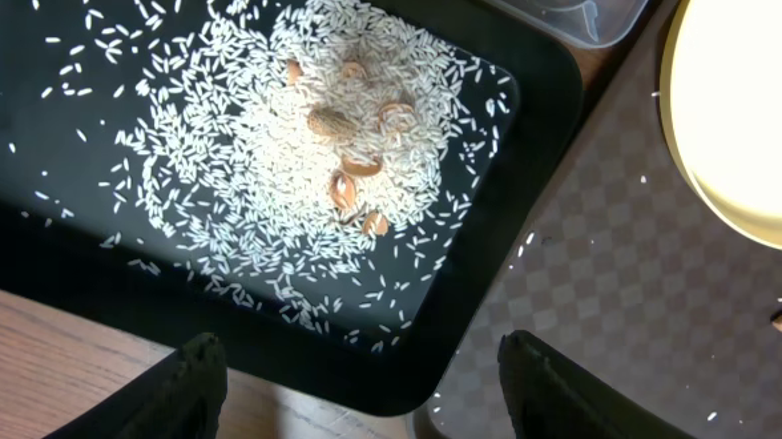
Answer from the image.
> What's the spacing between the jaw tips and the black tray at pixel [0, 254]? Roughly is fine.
19 centimetres.
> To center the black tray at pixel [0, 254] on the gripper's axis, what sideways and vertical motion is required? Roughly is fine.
16 centimetres to the left, then 4 centimetres down.
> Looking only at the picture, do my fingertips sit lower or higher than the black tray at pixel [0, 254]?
Lower.
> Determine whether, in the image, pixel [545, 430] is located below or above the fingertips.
Below.
